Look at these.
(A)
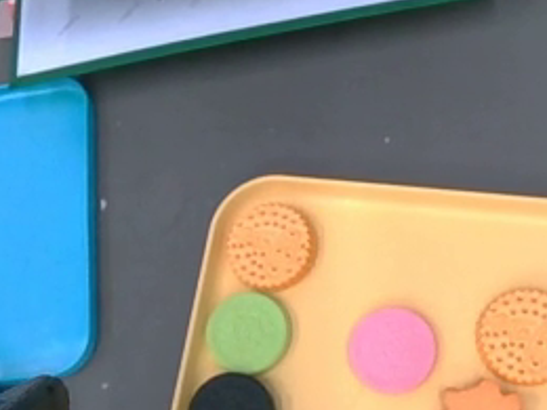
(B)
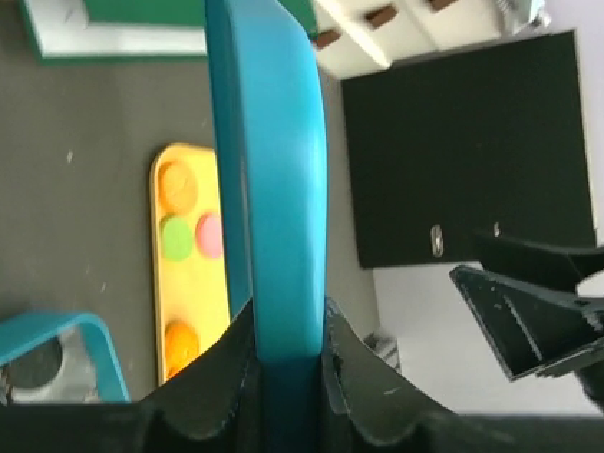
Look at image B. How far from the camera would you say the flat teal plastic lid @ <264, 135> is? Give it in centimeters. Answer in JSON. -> {"estimate_cm": 8.1}
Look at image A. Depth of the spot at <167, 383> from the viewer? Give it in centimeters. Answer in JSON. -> {"estimate_cm": 44.1}
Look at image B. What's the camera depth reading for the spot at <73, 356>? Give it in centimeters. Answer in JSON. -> {"estimate_cm": 40.0}
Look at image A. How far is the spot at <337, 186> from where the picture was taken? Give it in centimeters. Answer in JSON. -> {"estimate_cm": 44.6}
